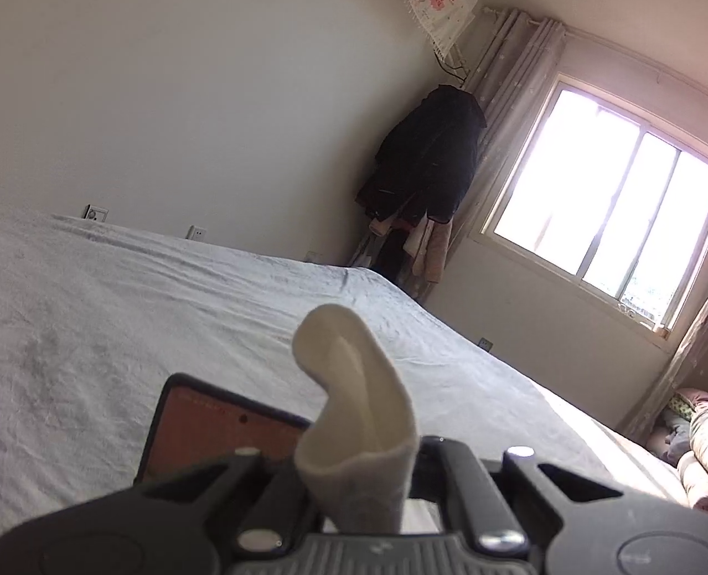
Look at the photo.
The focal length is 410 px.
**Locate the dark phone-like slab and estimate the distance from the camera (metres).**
<209, 431>, 0.18 m

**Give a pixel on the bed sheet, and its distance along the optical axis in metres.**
<165, 309>, 0.59 m

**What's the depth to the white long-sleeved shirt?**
not in frame

